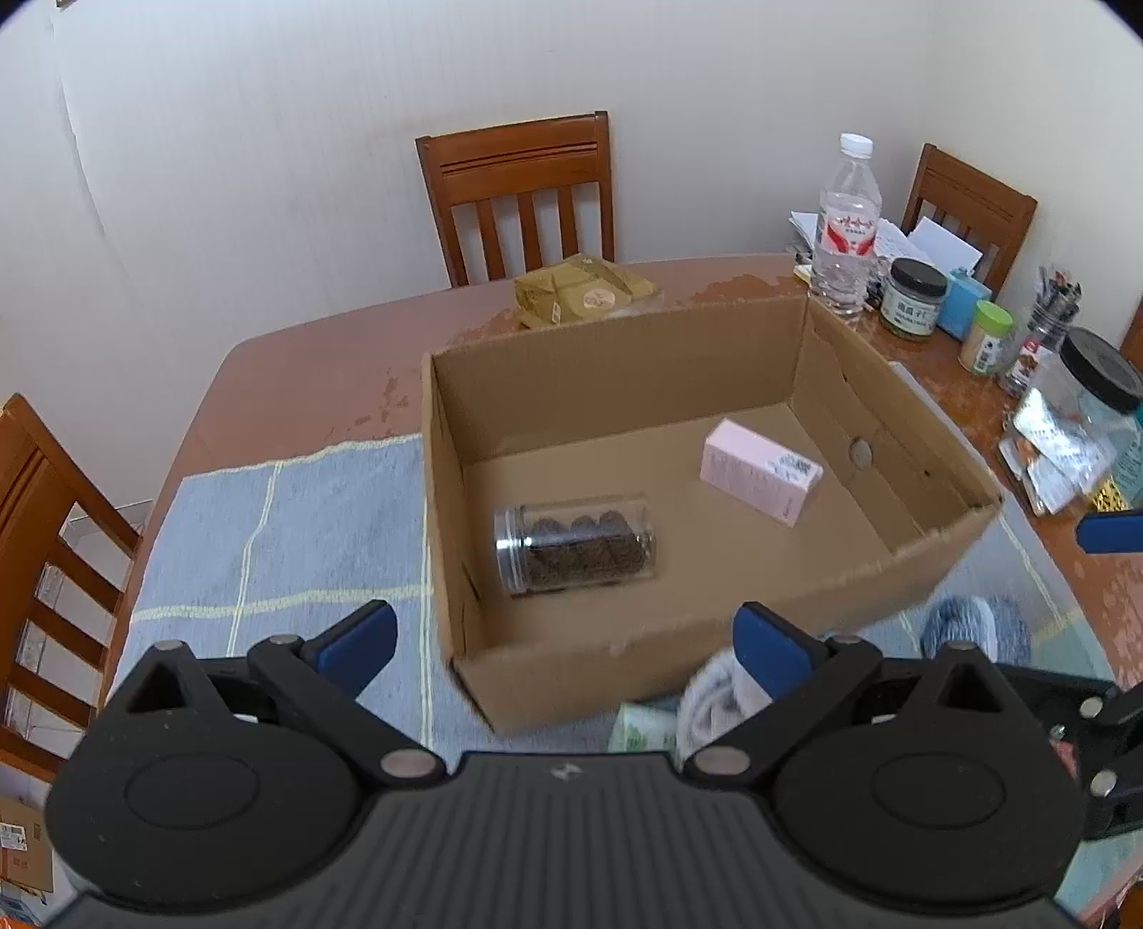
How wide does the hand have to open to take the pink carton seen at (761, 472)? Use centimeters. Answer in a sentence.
The pink carton seen at (761, 472) is approximately 4.6cm in width.
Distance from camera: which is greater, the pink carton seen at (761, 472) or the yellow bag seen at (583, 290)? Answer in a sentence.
Between the pink carton seen at (761, 472) and the yellow bag seen at (583, 290), the more distant from the lens is the yellow bag.
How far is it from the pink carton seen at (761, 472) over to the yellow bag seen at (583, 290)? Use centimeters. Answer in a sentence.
The estimated distance from the yellow bag seen at (583, 290) to the pink carton seen at (761, 472) is 23.8cm.
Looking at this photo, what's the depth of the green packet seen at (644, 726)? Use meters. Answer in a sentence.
From the lens, the green packet seen at (644, 726) is about 0.237m away.
